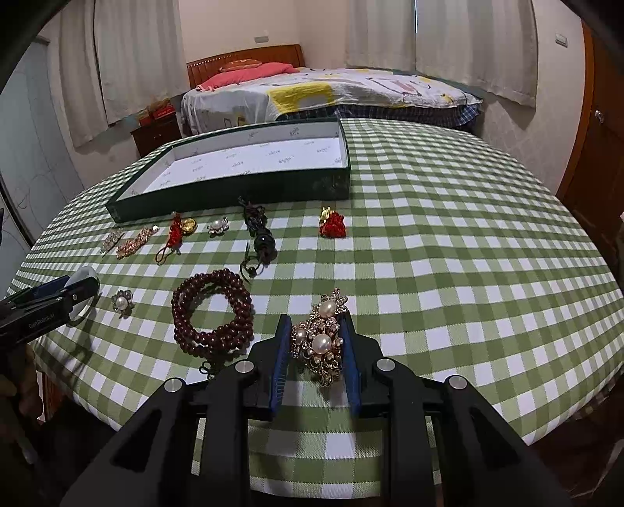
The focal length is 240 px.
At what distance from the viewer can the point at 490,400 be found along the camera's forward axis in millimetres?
91

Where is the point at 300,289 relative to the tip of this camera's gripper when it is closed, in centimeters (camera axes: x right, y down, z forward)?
(-1.1, -1.7, 3.2)

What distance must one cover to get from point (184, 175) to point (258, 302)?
0.29 metres

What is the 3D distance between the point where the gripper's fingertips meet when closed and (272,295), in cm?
4.5

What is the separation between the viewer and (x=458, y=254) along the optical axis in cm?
17.1

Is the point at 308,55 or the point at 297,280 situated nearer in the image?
the point at 297,280

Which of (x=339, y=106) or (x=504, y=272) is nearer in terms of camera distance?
(x=504, y=272)

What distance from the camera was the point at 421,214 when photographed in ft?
0.69

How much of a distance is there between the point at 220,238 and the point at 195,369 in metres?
0.12

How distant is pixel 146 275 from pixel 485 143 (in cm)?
66.2

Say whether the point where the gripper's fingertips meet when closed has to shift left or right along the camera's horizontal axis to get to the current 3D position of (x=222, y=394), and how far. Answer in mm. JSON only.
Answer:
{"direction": "left", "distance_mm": 29}

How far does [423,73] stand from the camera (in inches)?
47.70

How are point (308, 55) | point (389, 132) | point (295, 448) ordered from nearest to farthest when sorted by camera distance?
point (295, 448) < point (389, 132) < point (308, 55)

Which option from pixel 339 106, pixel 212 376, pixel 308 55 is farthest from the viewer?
pixel 308 55

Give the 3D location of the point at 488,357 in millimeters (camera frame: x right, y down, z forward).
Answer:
(107, 59, 110)

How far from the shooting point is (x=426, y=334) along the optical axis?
0.13m

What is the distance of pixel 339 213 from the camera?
0.716ft

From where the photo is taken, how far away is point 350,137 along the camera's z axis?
377mm

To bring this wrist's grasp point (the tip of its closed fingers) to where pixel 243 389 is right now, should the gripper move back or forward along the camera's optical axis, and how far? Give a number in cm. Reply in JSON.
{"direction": "back", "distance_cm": 6.2}

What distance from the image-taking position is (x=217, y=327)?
14.4 cm

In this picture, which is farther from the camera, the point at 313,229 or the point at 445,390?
the point at 313,229

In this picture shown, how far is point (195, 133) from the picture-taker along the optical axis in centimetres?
162.4

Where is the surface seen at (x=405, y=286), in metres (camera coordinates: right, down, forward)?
(0.061, 0.017, 0.156)

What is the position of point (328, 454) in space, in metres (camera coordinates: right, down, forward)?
(0.006, 0.094, 0.088)

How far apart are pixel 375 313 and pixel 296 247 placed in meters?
0.08

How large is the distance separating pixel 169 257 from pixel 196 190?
78 millimetres

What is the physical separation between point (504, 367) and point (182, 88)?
108.18 inches
